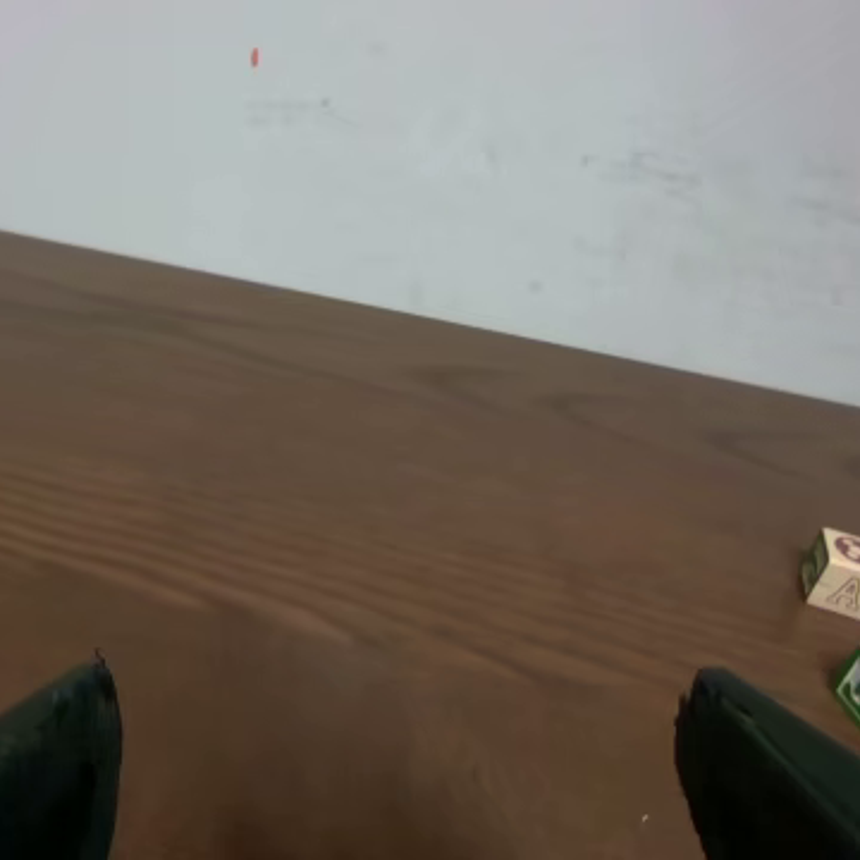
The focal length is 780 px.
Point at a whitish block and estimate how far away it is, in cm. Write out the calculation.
Location: (844, 569)
Edge pixels: (836, 610), (857, 539)
Size in pixels = sqrt((857 - 836)^2 + (610 - 539)^2) = 74 px
Actual size: about 3.7 cm
Depth = focal length * actual size / size in pixels = 780 * 3.7 / 74 = 39.0 cm
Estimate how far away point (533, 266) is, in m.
0.586
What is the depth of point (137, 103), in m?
0.571
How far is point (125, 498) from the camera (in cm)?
37.9
